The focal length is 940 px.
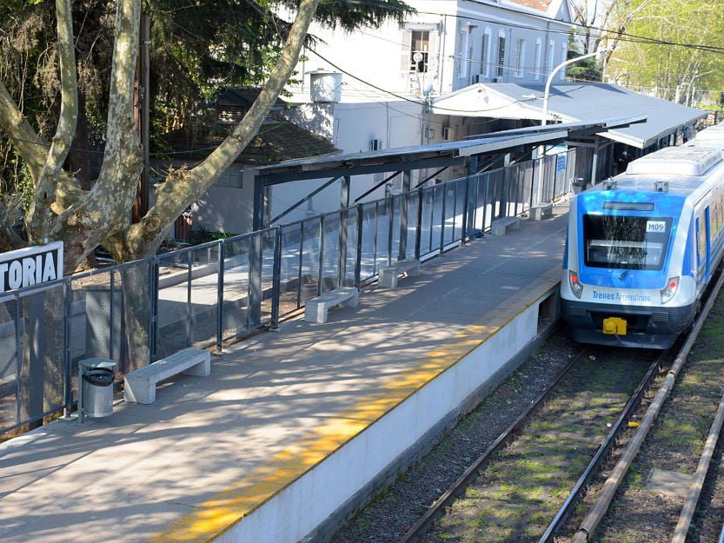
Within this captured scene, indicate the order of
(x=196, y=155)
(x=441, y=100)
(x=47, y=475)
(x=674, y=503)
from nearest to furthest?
(x=47, y=475) < (x=674, y=503) < (x=196, y=155) < (x=441, y=100)

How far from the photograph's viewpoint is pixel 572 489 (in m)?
10.8

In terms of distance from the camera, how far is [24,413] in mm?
9560

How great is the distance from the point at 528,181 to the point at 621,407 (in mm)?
15172

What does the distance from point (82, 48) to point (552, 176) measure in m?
17.5

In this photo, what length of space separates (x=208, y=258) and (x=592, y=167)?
26.1 metres

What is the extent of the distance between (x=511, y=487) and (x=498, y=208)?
16123 mm

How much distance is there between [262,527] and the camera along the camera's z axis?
796cm

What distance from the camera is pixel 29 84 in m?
18.8

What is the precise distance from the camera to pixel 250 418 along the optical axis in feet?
33.8

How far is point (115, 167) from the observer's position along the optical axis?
11183 mm

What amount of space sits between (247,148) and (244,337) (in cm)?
1236

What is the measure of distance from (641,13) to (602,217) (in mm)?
61042

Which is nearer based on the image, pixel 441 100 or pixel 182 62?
pixel 182 62

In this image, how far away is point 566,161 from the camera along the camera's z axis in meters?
33.7

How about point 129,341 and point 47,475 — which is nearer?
point 47,475

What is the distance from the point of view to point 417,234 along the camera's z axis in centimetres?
1939

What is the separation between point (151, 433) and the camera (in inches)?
383

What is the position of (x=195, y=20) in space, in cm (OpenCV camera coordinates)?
(-316, -478, 1780)

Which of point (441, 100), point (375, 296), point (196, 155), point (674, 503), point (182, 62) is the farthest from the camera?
point (441, 100)

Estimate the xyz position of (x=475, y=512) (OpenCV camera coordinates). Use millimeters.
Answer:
(1233, 2608, 10153)

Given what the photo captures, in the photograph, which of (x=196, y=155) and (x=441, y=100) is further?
(x=441, y=100)

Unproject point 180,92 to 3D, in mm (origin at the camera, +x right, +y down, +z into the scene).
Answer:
(-4000, -3943, 20571)
